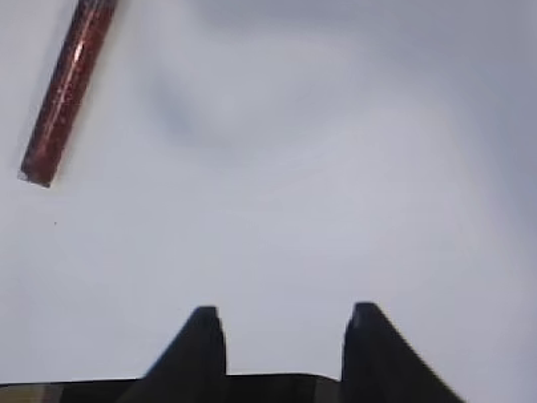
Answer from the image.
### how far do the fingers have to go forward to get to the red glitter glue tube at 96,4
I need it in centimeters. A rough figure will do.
17cm.

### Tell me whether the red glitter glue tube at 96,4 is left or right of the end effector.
Looks like left.

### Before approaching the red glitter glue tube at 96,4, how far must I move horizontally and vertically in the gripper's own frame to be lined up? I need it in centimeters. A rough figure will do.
The gripper should go 7cm left and 3cm up.

